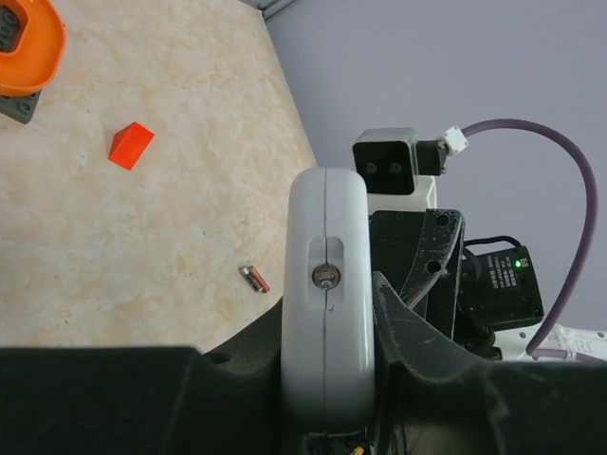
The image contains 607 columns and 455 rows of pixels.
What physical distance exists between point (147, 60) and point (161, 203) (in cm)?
19.4

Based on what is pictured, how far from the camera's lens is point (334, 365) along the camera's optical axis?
80mm

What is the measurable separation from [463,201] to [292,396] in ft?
2.521

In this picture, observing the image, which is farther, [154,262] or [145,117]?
[145,117]

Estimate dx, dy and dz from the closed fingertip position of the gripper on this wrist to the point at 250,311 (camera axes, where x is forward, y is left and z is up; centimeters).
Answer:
(40.3, 8.3, -9.2)

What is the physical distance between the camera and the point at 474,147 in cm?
74.6

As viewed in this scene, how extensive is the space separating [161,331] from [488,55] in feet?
2.260

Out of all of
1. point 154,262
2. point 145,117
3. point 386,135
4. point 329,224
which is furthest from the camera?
point 145,117

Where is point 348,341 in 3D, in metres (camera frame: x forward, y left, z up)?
(0.081, -0.009, -0.023)

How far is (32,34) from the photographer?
389mm

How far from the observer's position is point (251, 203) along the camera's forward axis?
24.62 inches

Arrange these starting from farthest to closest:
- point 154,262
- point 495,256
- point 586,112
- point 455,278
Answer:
1. point 586,112
2. point 154,262
3. point 495,256
4. point 455,278

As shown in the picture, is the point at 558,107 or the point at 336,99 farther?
the point at 336,99

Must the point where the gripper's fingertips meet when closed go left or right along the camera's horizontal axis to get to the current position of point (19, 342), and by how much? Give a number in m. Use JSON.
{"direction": "left", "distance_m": 0.229}

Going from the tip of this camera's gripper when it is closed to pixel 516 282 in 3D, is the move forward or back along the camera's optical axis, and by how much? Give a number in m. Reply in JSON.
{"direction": "forward", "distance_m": 0.141}

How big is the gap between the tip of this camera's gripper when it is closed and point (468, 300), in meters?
0.193

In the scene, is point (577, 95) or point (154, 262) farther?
point (577, 95)

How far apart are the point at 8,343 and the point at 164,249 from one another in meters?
0.170

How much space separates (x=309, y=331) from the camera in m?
0.082

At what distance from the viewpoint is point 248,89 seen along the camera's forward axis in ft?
2.335

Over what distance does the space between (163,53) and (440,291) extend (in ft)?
1.644

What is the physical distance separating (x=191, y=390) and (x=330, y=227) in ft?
0.188

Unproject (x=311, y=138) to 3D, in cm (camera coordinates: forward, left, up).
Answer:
(89.9, -1.9, 19.4)

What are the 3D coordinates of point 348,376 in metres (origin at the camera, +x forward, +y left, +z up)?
(0.079, -0.009, -0.029)

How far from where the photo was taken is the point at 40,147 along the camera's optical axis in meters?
0.390

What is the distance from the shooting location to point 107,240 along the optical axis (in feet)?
1.364

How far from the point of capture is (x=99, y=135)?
1.457 feet
